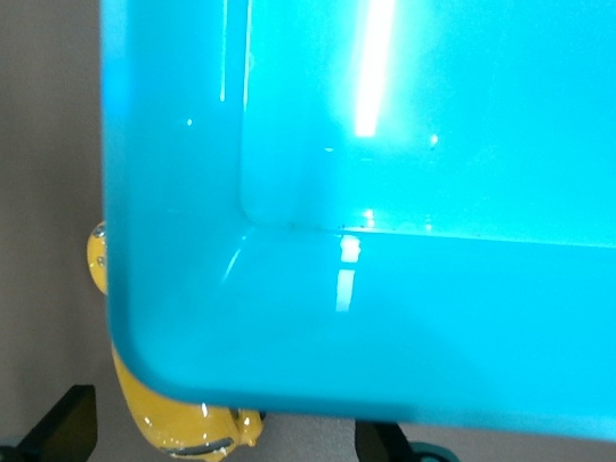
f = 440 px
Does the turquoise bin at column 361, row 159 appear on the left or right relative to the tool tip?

right

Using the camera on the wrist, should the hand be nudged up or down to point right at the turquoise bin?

up

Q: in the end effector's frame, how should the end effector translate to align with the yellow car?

0.014 m to the left; 0.004 m down

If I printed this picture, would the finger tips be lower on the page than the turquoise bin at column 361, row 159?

yes

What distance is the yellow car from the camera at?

0.159 m

